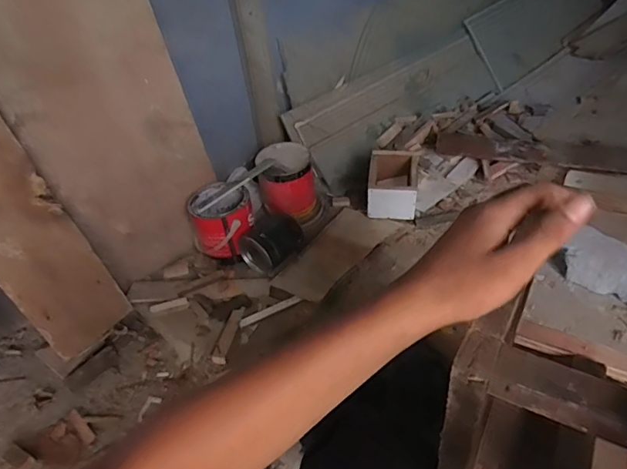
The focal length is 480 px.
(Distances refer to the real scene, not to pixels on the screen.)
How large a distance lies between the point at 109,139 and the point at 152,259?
31.5 centimetres

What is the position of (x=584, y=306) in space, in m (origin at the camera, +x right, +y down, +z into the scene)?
(0.562, 0.149, 1.006)

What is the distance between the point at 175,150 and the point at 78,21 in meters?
0.334

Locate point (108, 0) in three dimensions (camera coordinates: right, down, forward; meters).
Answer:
(-0.430, -0.491, 0.996)

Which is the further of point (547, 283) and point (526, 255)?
point (547, 283)

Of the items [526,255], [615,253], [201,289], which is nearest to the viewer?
[526,255]

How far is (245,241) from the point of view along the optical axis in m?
1.177

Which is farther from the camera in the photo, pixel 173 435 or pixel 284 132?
pixel 284 132

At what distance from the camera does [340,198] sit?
1.373 m

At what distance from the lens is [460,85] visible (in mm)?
1686

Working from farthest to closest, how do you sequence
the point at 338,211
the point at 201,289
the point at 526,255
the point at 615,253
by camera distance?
the point at 338,211 > the point at 201,289 > the point at 615,253 > the point at 526,255

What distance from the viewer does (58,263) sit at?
100.3 cm

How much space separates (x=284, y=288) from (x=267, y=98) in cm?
55.7

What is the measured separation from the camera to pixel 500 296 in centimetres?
31.0

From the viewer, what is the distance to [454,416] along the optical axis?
332 millimetres

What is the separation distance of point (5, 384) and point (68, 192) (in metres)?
0.450

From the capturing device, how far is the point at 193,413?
12.99 inches

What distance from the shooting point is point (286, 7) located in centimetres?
129.3

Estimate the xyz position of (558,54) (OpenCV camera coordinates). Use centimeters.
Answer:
(100.3, -73.9, 196.4)

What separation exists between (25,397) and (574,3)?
8.057ft

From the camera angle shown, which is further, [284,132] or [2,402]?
[284,132]

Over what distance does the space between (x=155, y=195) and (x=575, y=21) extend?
6.432 feet

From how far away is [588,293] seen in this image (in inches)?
40.25
